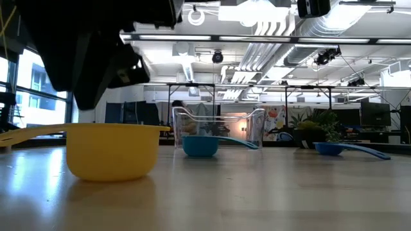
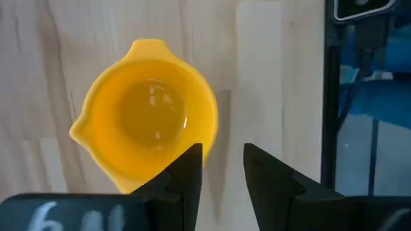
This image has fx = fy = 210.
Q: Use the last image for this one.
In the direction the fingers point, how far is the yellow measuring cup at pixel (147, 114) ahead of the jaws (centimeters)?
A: 3.7 centimeters.
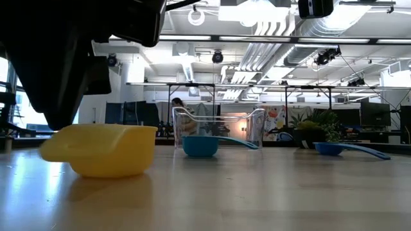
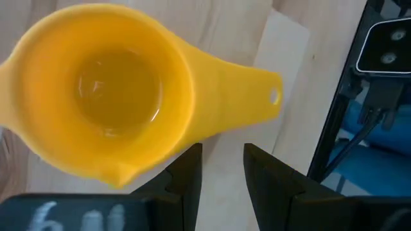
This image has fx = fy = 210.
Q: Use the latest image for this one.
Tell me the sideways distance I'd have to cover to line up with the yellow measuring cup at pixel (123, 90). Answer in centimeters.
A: Left 5.7 centimeters.
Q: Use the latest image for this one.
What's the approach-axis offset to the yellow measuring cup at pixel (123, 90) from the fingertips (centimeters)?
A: 1.7 centimeters.
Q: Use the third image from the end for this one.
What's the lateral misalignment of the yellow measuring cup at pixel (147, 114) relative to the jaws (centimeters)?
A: Left 5.1 centimeters.
